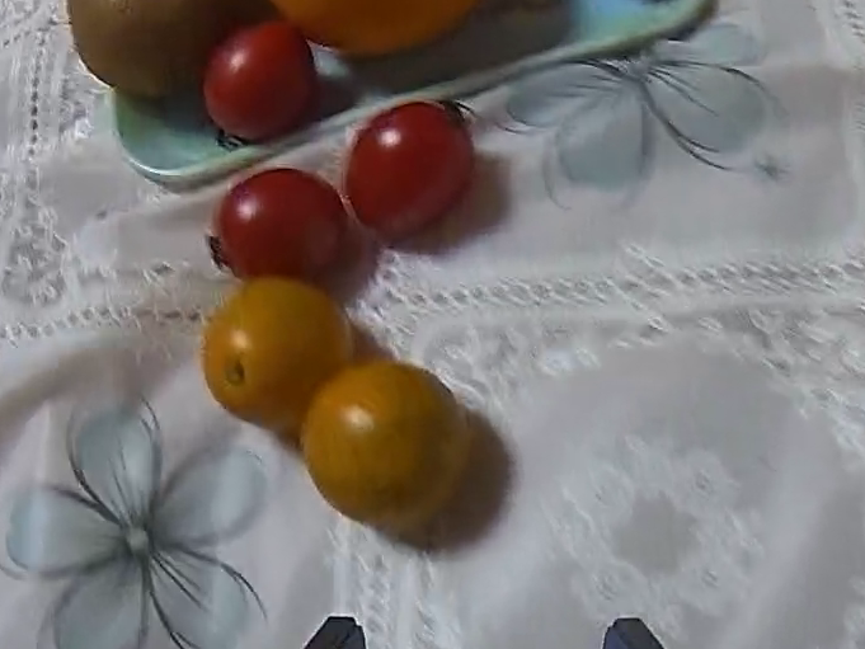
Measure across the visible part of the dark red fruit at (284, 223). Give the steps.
True size ≈ 3.6 cm
Opposite edges: (215, 220), (348, 227)
Apparent size = √((348 − 215)² + (227 − 220)²) = 133 px
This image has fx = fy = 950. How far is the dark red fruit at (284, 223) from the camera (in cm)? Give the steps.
Distance = focal length × true size ÷ apparent size = 950 × 3.6 ÷ 133 = 25.7 cm
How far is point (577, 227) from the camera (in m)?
0.242
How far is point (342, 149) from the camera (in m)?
0.257
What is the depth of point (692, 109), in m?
0.240
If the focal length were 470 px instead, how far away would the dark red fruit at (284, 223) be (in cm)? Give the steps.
Distance = focal length × true size ÷ apparent size = 470 × 3.6 ÷ 133 = 12.7 cm
